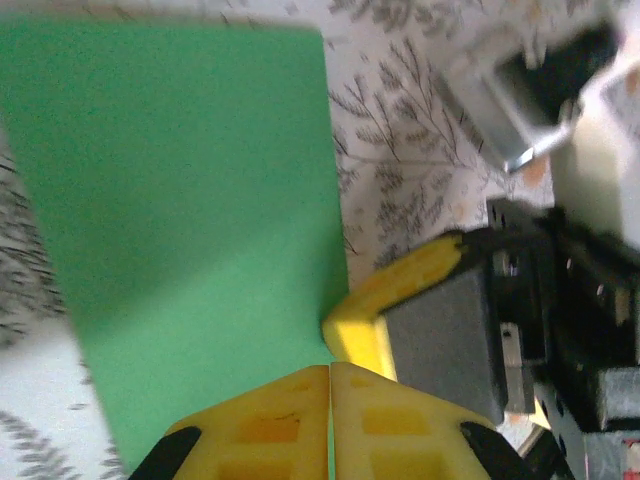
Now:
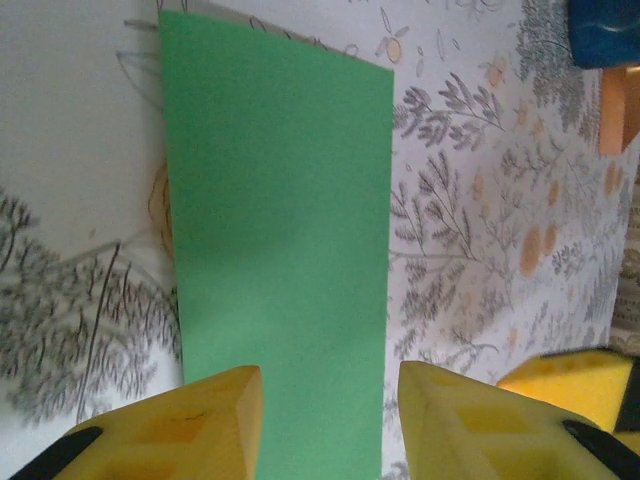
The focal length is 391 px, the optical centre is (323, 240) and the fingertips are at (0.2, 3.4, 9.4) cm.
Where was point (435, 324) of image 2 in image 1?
[421, 238]
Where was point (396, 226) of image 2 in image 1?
[357, 127]
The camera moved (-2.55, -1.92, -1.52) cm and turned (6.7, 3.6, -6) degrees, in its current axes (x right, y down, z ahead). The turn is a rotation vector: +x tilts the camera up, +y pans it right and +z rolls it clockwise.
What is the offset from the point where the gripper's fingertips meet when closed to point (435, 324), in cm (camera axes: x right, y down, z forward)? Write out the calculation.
Same point in image 1: (421, 238)
Lens distortion: small
Without the rotation = (421, 238) rotated by (-6.7, -3.6, 6) degrees = (393, 293)
Disparity in x = 393 - 435 = -42 px
Pixels from centre = 393 - 323 = 70 px
Depth = (focal length * move right - pixels from centre * move ahead) / disparity = (391 * (-2.55) - 70 * (-1.52)) / (-42) = (-997.05 - (-106.4)) / (-42) = -890.65 / (-42) = 21.2 cm
Right of the camera = (x - centre x) * depth / focal length = (435 - 323) * 21.2 / 391 = 6.1 cm
Down from the camera = (y - centre y) * depth / focal length = (324 - 240) * 21.2 / 391 = 4.6 cm
From the fingertips = (right, down, depth) - fingertips = (6.1, 4.6, 21.2) - (0.2, 3.4, 9.4) = (5.9, 1.2, 11.8) cm
Would closing now pinch that exact spot? no
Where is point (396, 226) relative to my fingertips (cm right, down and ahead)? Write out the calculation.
Same point in image 1: (357, 127)
Lens distortion: small
Without the rotation = (357, 127) rotated by (-6.7, -3.6, 6) degrees = (341, 178)
Disparity in x = 341 - 396 = -55 px
Pixels from centre = 341 - 323 = 18 px
Depth = (focal length * move right - pixels from centre * move ahead) / disparity = (391 * (-2.55) - 18 * (-1.52)) / (-55) = (-997.05 - (-27.36)) / (-55) = -969.69 / (-55) = 17.6 cm
Right of the camera = (x - centre x) * depth / focal length = (396 - 323) * 17.6 / 391 = 3.3 cm
Down from the camera = (y - centre y) * depth / focal length = (226 - 240) * 17.6 / 391 = -0.6 cm
From the fingertips = (right, down, depth) - fingertips = (3.3, -0.6, 17.6) - (0.2, 3.4, 9.4) = (3.1, -4.0, 8.2) cm
Would closing now pinch that exact spot? no
